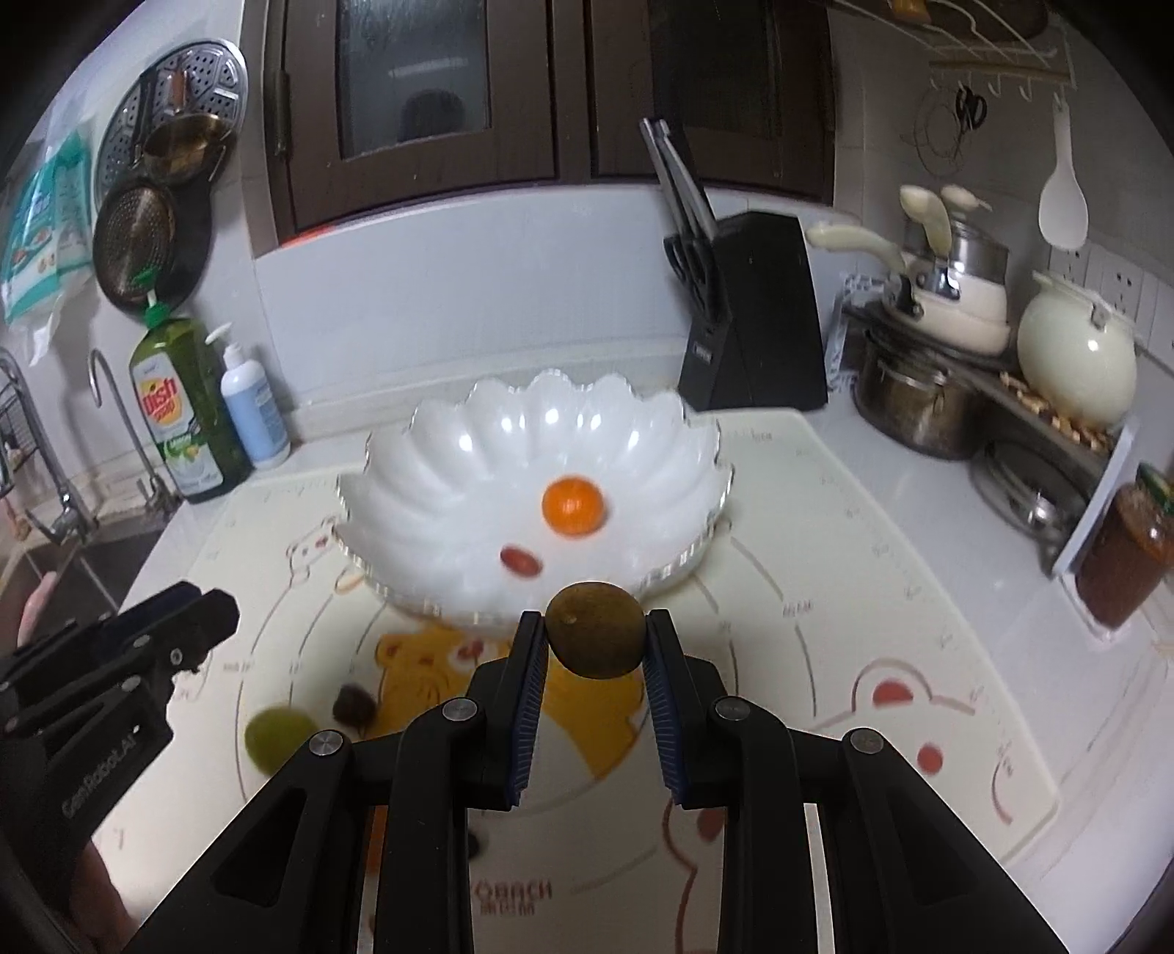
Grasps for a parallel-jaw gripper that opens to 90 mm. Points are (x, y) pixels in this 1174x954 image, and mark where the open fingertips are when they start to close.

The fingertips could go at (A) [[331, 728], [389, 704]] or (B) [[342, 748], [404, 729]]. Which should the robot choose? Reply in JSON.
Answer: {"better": "A", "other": "misses"}

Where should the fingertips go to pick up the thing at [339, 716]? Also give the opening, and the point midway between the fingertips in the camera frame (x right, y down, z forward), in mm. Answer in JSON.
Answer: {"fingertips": [[354, 743], [368, 688]], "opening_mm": 38, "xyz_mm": [-138, 125, 223]}

